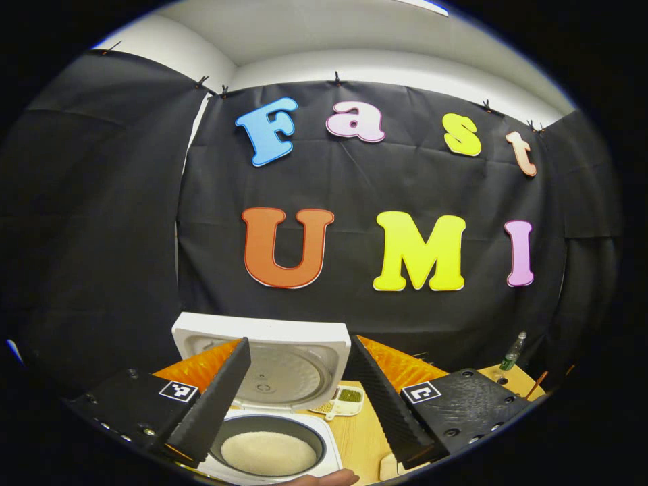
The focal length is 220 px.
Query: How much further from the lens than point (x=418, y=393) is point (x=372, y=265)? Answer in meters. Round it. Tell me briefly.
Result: 0.58 meters.
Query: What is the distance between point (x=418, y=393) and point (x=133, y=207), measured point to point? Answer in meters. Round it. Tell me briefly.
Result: Around 0.78 meters, point to point.
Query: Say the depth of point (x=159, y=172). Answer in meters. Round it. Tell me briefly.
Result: I'd say 0.54 meters.
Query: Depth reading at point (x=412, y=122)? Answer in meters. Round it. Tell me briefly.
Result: That's 0.62 meters.
